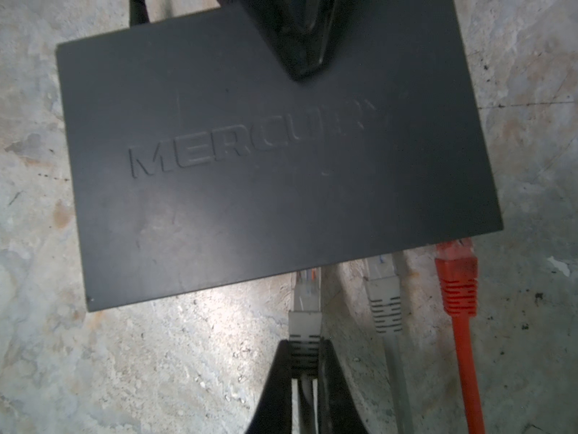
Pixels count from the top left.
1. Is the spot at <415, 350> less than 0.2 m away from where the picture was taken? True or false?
True.
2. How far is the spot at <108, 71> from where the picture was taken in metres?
Looks like 0.102 m.
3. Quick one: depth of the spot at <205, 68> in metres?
0.098 m from the camera.
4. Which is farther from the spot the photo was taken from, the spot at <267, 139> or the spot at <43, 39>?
That would be the spot at <43, 39>.
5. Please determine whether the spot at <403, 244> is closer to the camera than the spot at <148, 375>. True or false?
True.
